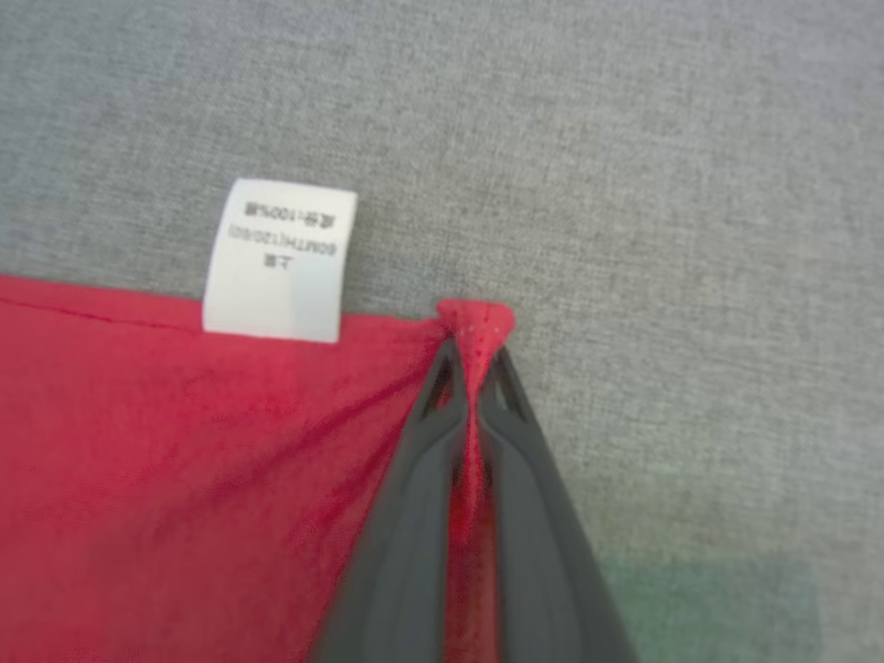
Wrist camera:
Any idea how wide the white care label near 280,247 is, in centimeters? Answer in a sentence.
The real-world width of the white care label near 280,247 is close to 2.5cm.
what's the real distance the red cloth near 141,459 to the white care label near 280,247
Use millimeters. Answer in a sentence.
A straight line from the red cloth near 141,459 to the white care label near 280,247 would be 49mm long.
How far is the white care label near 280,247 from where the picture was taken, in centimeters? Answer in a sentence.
From the lens, the white care label near 280,247 is about 8.7cm away.
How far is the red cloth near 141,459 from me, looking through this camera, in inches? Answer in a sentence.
In this image, the depth of the red cloth near 141,459 is roughly 3.4in.
